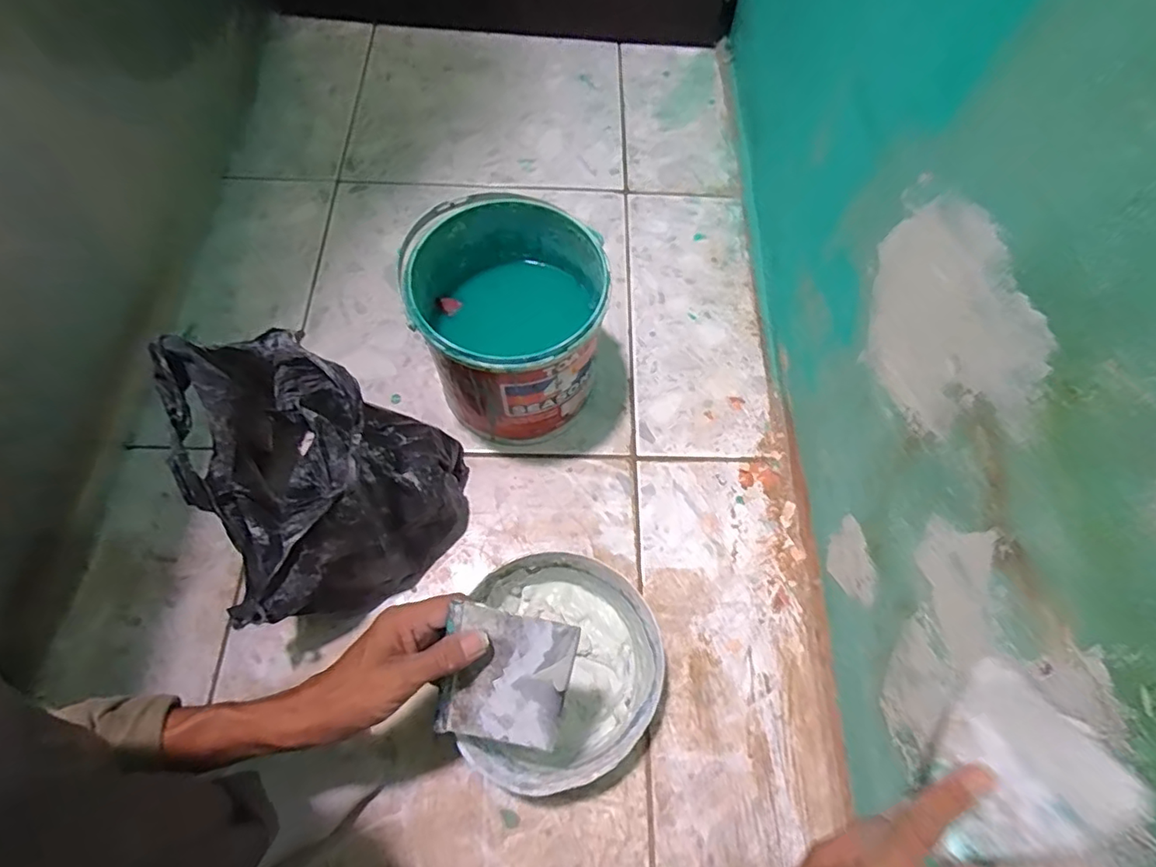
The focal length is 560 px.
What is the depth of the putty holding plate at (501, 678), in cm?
40.4
